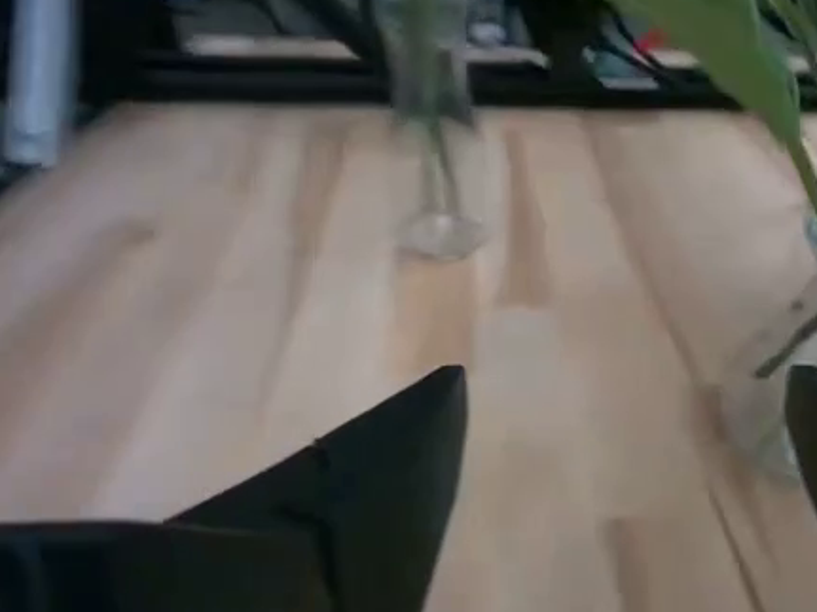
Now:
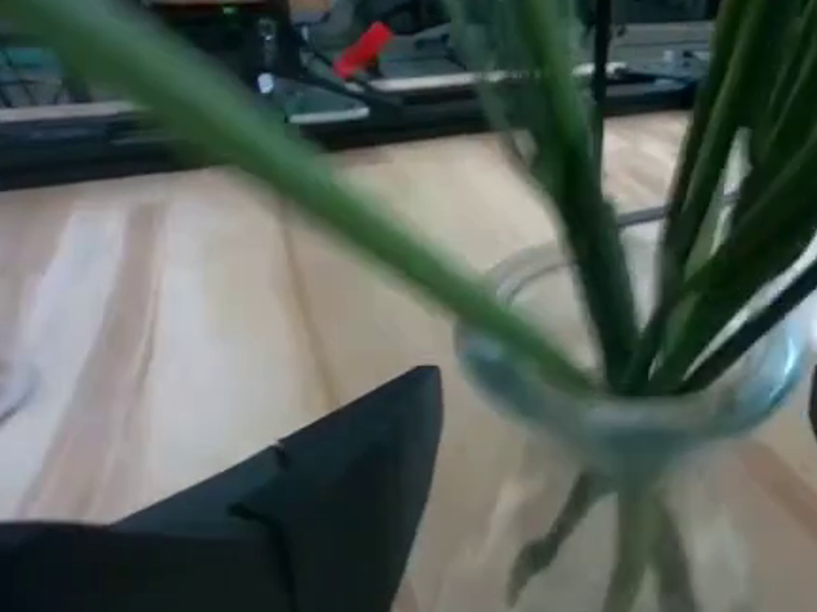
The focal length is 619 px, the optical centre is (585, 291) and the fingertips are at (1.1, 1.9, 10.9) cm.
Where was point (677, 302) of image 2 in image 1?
out of view
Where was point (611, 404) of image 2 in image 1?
out of view
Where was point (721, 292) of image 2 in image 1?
out of view
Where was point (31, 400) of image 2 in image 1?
[488, 240]
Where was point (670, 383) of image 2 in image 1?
out of view
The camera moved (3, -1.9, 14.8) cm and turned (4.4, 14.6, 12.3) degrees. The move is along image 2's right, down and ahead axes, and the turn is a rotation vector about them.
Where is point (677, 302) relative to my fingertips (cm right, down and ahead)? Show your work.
Match in image 1: out of view, so can't triangulate
Depth by eye: about 9.5 cm
Right of the camera = (x - centre x) * depth / focal length = (677 - 585) * 9.5 / 619 = 1.4 cm
Down from the camera = (y - centre y) * depth / focal length = (302 - 291) * 9.5 / 619 = 0.2 cm
From the fingertips = (right, down, depth) - fingertips = (1.4, 0.2, 9.5) - (1.1, 1.9, 10.9) = (0.3, -1.7, -1.4) cm
Between the fingers? no
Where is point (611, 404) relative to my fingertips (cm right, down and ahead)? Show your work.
Match in image 1: out of view, so can't triangulate
Depth by eye: about 10.2 cm
Right of the camera = (x - centre x) * depth / focal length = (611 - 585) * 10.2 / 619 = 0.4 cm
Down from the camera = (y - centre y) * depth / focal length = (404 - 291) * 10.2 / 619 = 1.9 cm
From the fingertips = (right, down, depth) - fingertips = (0.4, 1.9, 10.2) - (1.1, 1.9, 10.9) = (-0.7, 0.0, -0.7) cm
Between the fingers? yes
